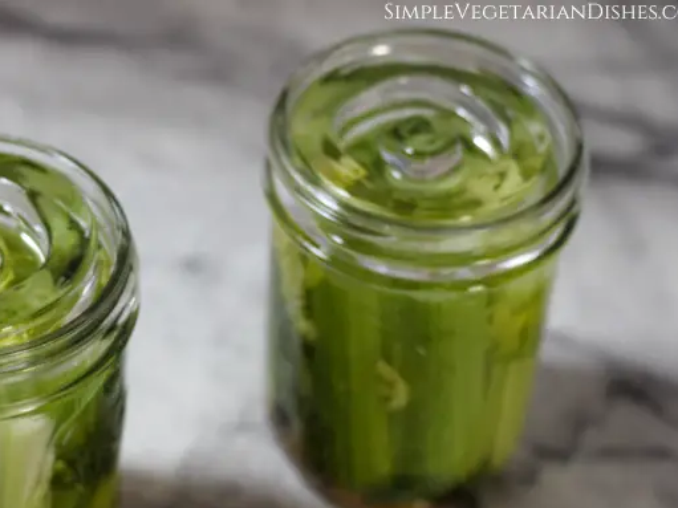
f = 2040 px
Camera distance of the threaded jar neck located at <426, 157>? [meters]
0.55 meters or so.
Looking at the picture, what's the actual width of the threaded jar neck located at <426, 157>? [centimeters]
I'd say 9 centimeters.
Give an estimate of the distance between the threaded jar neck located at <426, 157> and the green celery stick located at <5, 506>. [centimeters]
About 15 centimeters, straight-line.
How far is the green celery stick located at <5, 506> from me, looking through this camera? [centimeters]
It's about 52 centimeters away.
